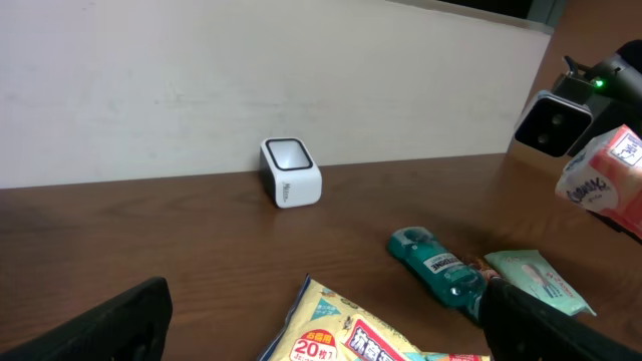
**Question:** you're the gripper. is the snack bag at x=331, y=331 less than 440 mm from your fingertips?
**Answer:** Yes.

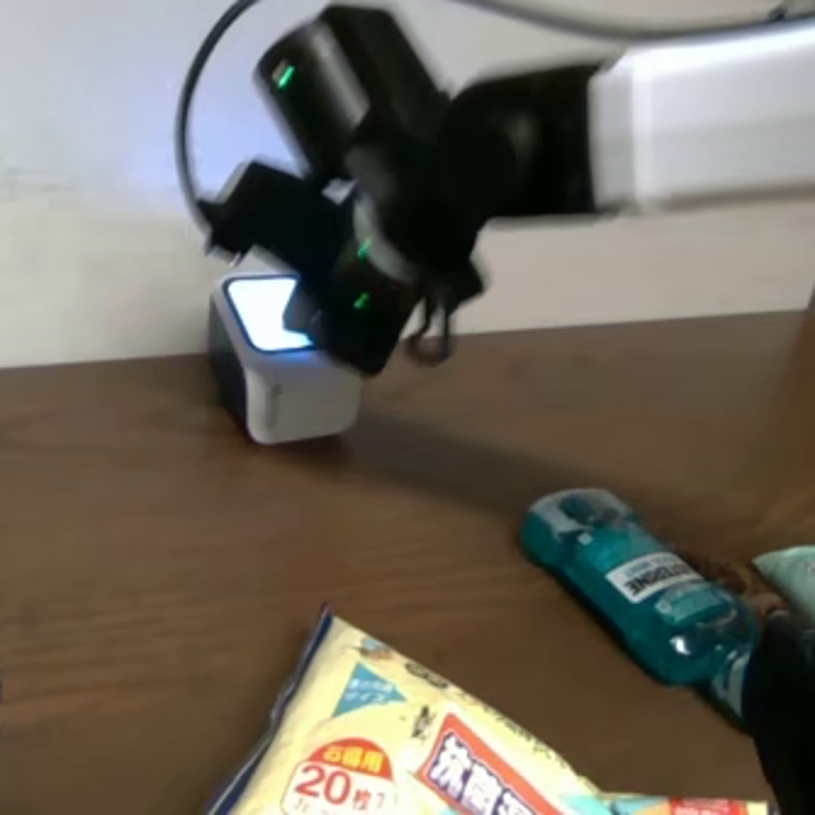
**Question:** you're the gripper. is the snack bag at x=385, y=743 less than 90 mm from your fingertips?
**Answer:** No.

